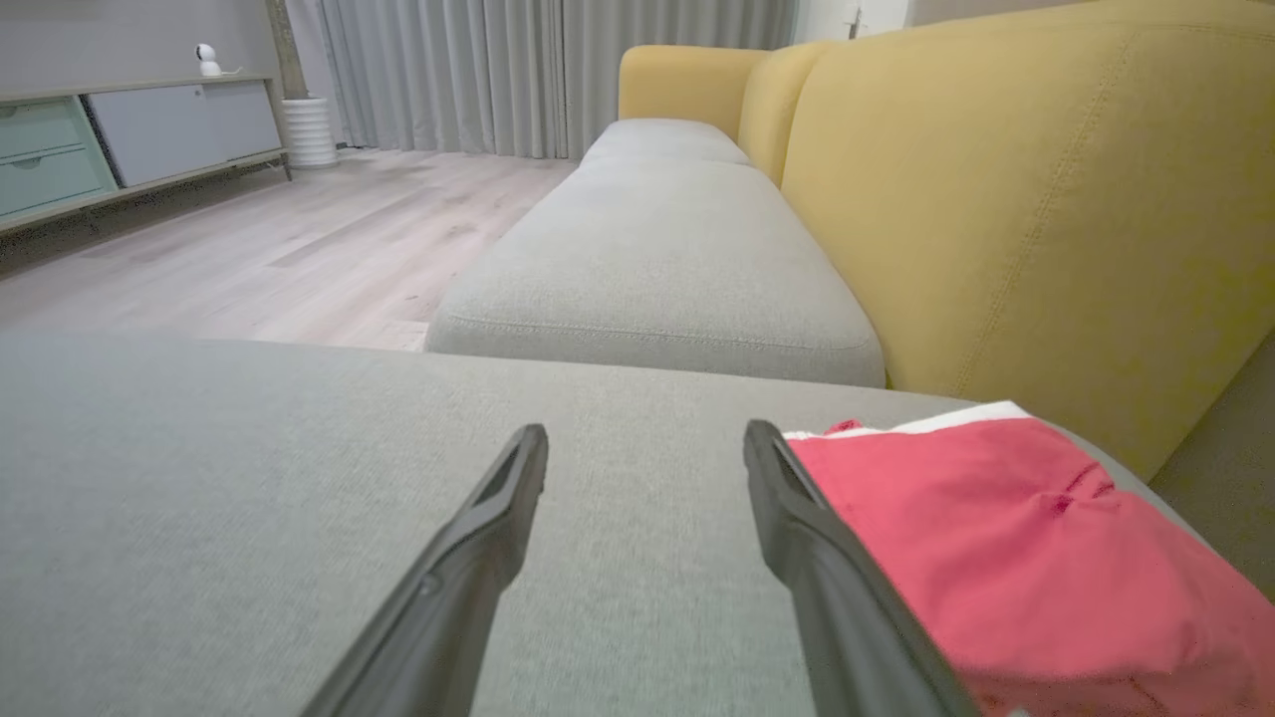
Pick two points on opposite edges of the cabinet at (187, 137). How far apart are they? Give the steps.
Real size ≈ 32.6 cm
Endpoints: (176, 85), (195, 171)
Size in the image = √((195 − 176)² + (171 − 85)²) = 88 px
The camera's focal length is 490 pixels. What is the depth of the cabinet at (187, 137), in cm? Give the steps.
Distance from the camera = focal length × real size / size in the image = 490 × 32.6 / 88 = 181.5 cm
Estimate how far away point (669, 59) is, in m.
2.380
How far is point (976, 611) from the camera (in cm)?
16.2
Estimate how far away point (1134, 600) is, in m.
0.155
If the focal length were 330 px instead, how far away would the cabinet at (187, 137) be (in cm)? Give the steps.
Distance from the camera = focal length × real size / size in the image = 330 × 32.6 / 88 = 122.2 cm
